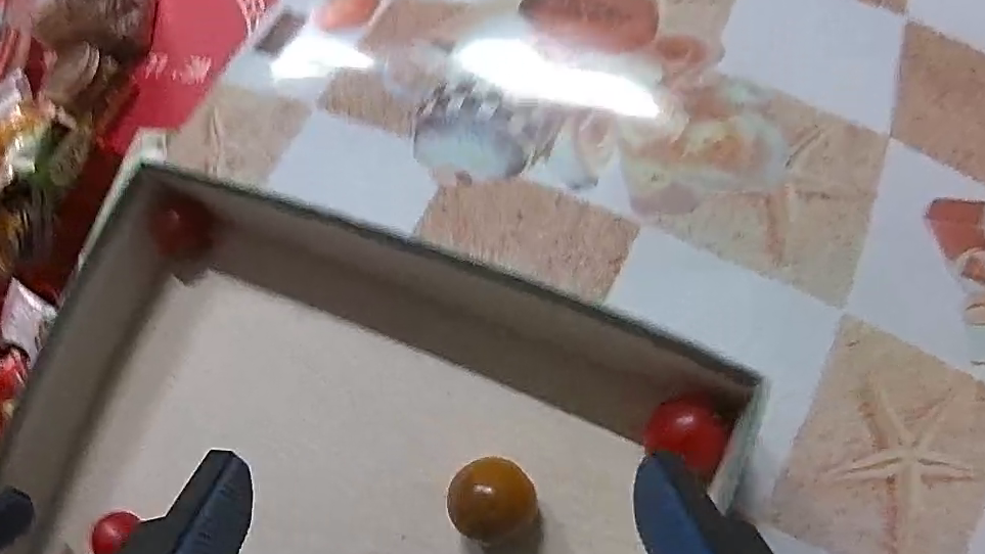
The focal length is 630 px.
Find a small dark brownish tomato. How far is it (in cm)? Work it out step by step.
Pixel: (487, 502)
Edge pixels: (451, 519), (530, 479)
Size in pixels = √((530 - 451)² + (519 - 479)²) = 89 px
Physical size ≈ 2.2 cm
Depth = focal length × physical size / size in pixels = 630 × 2.2 / 89 = 15.6 cm
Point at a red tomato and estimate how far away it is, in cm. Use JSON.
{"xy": [686, 428], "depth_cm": 13.8}
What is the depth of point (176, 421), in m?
0.201
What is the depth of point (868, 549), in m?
0.130
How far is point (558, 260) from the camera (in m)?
0.185
